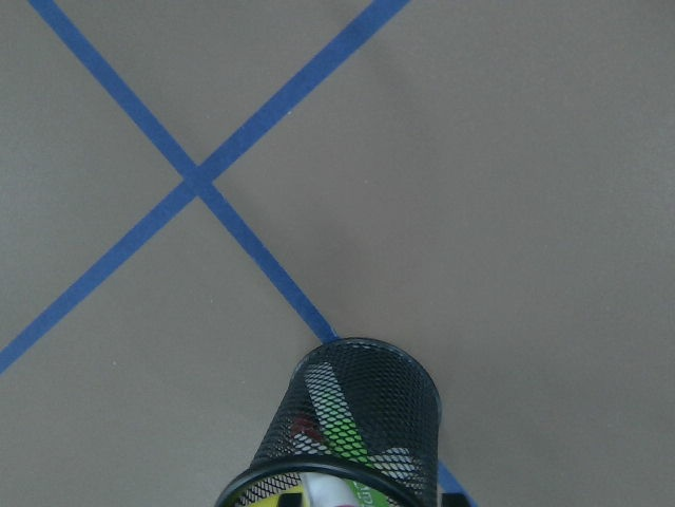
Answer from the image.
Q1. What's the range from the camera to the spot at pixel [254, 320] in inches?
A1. 10.2 in

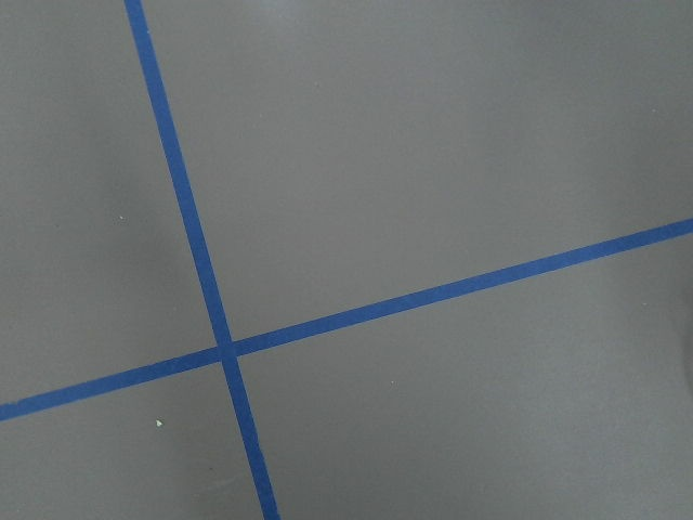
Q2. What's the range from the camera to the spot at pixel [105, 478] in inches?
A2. 12.7 in

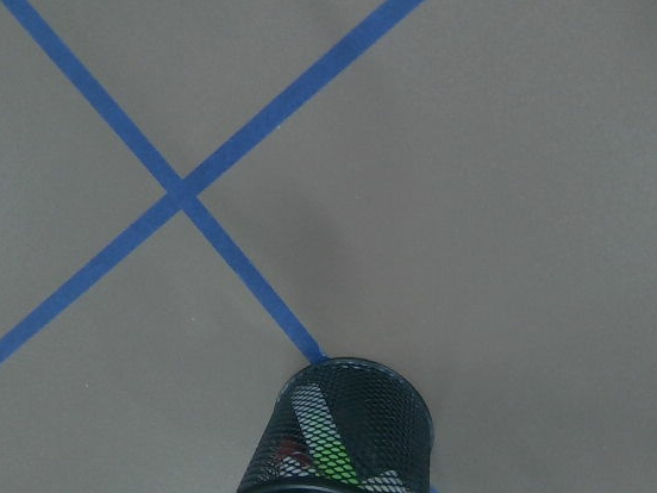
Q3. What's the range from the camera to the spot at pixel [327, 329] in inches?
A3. 10.7 in

